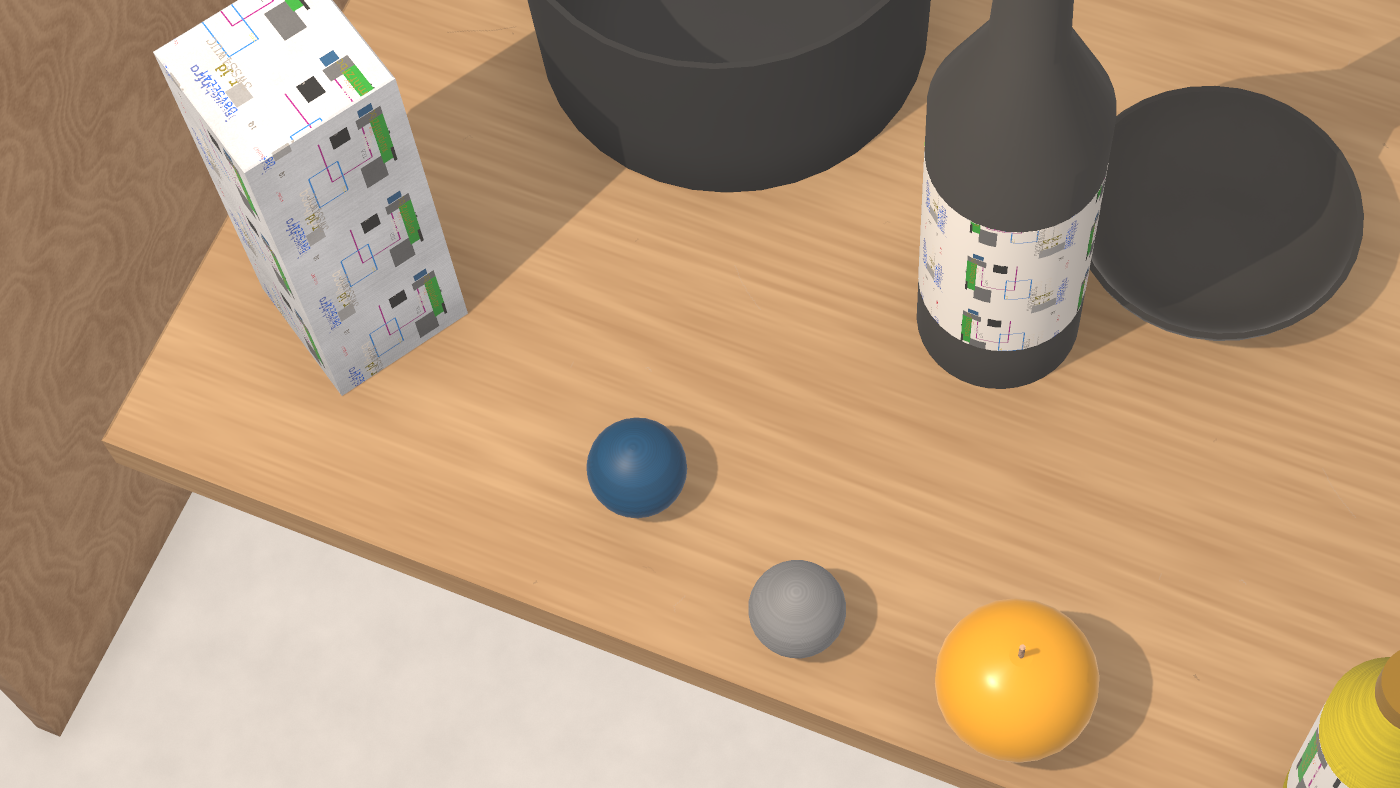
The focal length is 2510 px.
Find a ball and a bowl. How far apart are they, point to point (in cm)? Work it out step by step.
Ball: pixel (636, 467), depth ≈ 110.5 cm
Bowl: pixel (1224, 214), depth ≈ 118.7 cm
Gap in the image plane ≈ 30.0 cm
Depth gap = 118.7 - 110.5 = 8.2 cm
Total distance = sqrt(gap in the image plane^2 + depth gap^2) = sqrt(30.0^2 + 8.2^2) = 31.1 cm
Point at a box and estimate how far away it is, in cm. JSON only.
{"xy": [318, 179], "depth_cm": 102.5}
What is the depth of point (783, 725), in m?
1.877
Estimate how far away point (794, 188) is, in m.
1.211
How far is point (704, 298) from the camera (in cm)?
118.8
